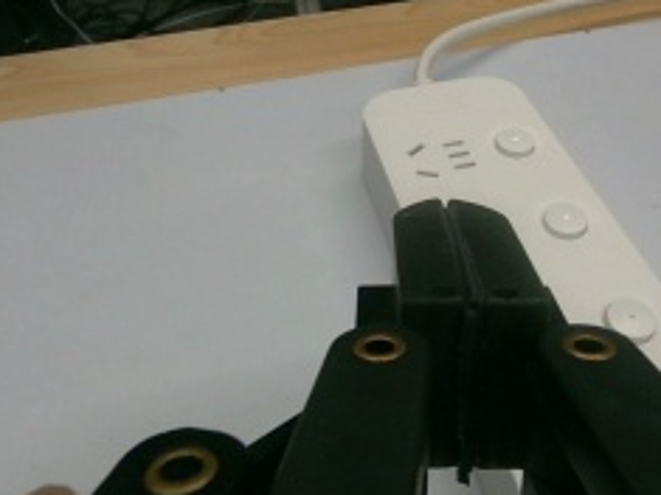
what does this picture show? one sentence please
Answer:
a black gripper is held in front of a white power strip lying on a pale surface with a wooden edge behind it.
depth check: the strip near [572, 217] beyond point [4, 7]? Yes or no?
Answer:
No.
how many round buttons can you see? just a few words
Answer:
three round buttons
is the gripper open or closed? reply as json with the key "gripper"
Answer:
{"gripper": "closed"}
